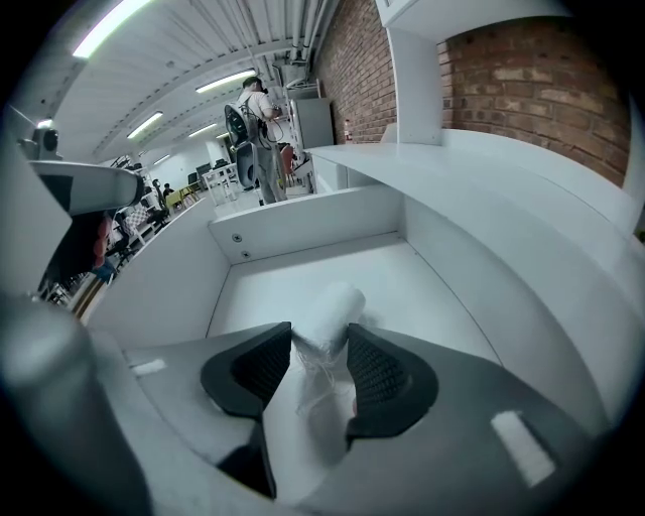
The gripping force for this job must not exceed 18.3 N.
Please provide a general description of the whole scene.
A gripper with two dark, textured fingertips reaches into a white, box-like compartment towards a pale item. Beyond it is an indoor space with bright strip lights on the ceiling, a brick wall, and a person standing with equipment on their back.
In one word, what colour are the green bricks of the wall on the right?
Brown.
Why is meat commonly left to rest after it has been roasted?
Resting allows the juices to redistribute, so that the meat remains moist when it is carved.
Estimate how far from the lens the open drawer at [301, 226] is. I need it in millimetres. Just the number.
209
Tell me the distance between the spot at [292, 249] and the open drawer at [301, 226]. I need it in millimetres. Just the number.
40
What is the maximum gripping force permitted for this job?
The maximum permitted gripping force is 18.3 N.
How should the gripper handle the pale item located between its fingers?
It should close slowly and apply only light pressure, so that the item is neither crushed nor allowed to slip.
